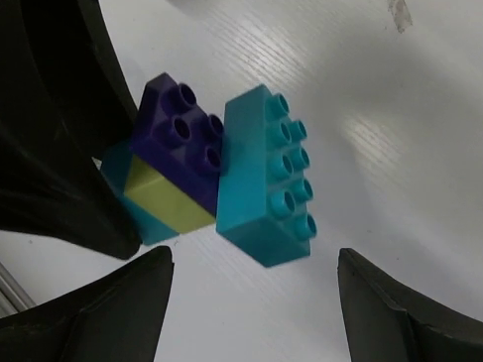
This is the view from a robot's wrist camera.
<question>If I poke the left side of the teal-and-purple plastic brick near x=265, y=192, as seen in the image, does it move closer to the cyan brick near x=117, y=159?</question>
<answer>No</answer>
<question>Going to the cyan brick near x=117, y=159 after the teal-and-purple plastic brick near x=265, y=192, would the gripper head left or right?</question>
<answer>Left</answer>
